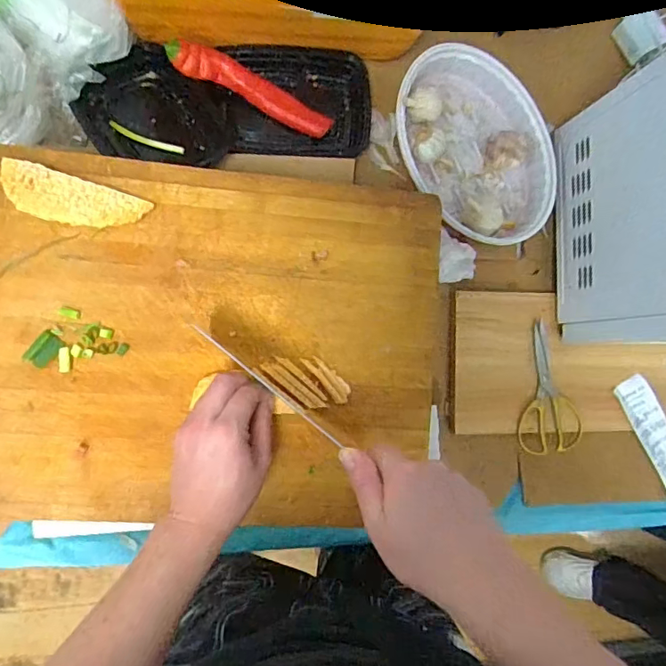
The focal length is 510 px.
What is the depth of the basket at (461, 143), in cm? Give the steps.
Endpoints: (477, 48), (477, 242)
True size ≈ 25.3 cm
Apparent size = 242 - 48 = 194 px
Distance from the camera = focal length · true size / apparent size = 510 · 25.3 / 194 = 66.5 cm
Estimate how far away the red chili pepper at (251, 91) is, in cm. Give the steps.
Endpoints: (164, 44), (332, 128)
True size ≈ 22.6 cm
Apparent size = √((332 - 164)² + (128 - 44)²) = 188 px
Distance from the camera = focal length · true size / apparent size = 510 · 22.6 / 188 = 61.3 cm
